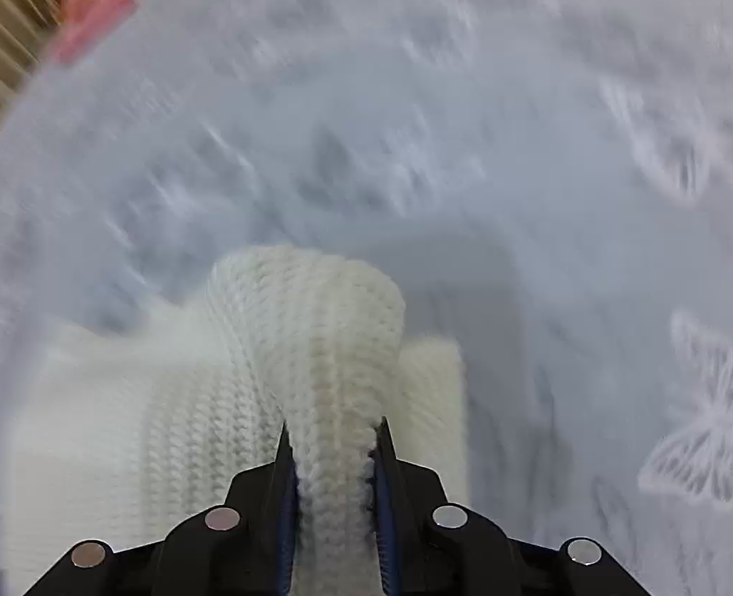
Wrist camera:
**Question:** Find which of the spot at pixel (134, 480) and the spot at pixel (288, 187) lies farther from the camera.
A: the spot at pixel (134, 480)
B: the spot at pixel (288, 187)
**Answer:** B: the spot at pixel (288, 187)

**Question:** Give me the range from the camera to the spot at pixel (127, 144).
A: 37.1 cm
B: 17.7 cm
**Answer:** A: 37.1 cm

**Question:** What's the distance from my viewpoint to the spot at pixel (318, 197)?
A: 13.0 cm
B: 45.1 cm
C: 24.3 cm
D: 83.9 cm
**Answer:** C: 24.3 cm

**Question:** Does the spot at pixel (564, 522) appear closer to the camera than the spot at pixel (474, 334) in this picture?
A: No
B: Yes
**Answer:** B: Yes

**Question:** the depth at the spot at pixel (63, 263)?
A: 32.0 cm
B: 15.2 cm
**Answer:** A: 32.0 cm

**Question:** Roughly how far is the spot at pixel (134, 480) from the spot at pixel (63, 263) in the actual scene?
A: 28.5 cm
B: 59.1 cm
**Answer:** A: 28.5 cm

